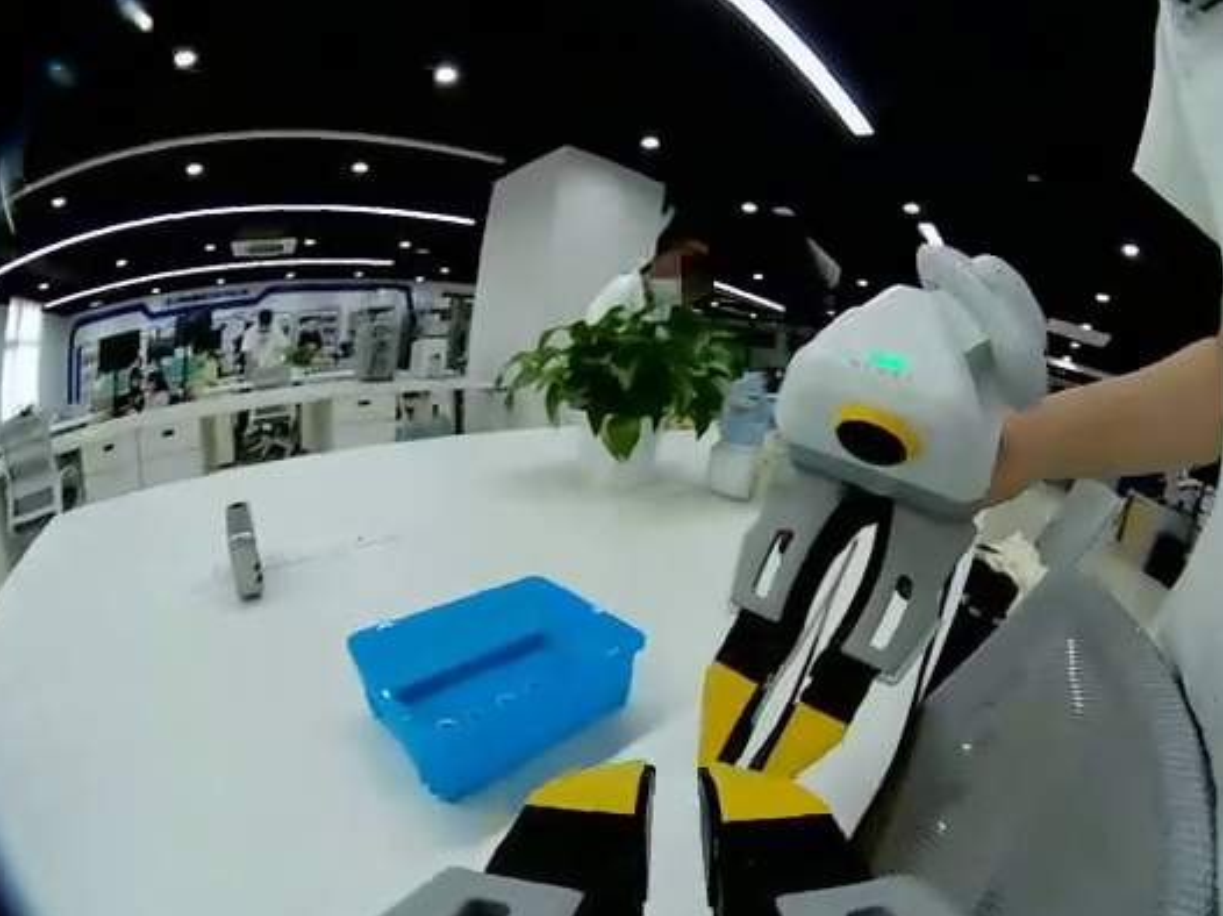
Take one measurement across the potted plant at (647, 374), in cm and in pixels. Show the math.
Real size ≈ 34.0 cm
Edge pixels: (548, 407), (736, 346)
Size in the image = √((736 − 548)² + (407 − 346)²) = 198 px
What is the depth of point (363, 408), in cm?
211.7
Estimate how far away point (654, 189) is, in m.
2.838
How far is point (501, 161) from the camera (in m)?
2.627
